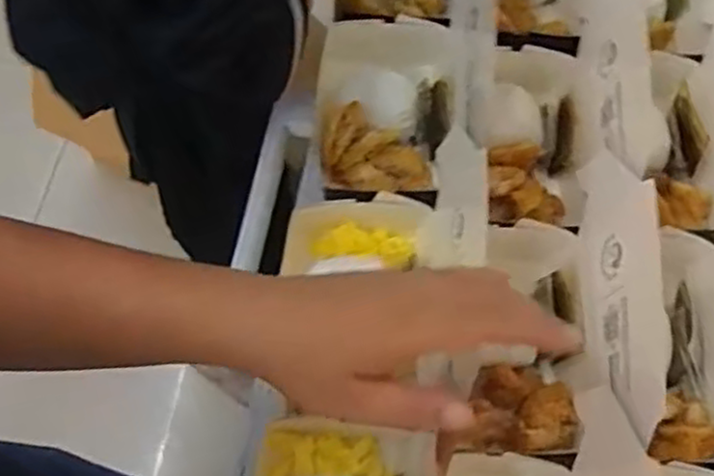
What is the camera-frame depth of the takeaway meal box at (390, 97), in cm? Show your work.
Edge pixels: (382, 21), (382, 191)
Actual span across the line of sight ≈ 16.7 cm
Span in pixels = 191 - 21 = 170 px
Focal length ≈ 730 px
Depth = focal length · actual span / span in pixels = 730 · 16.7 / 170 = 71.7 cm
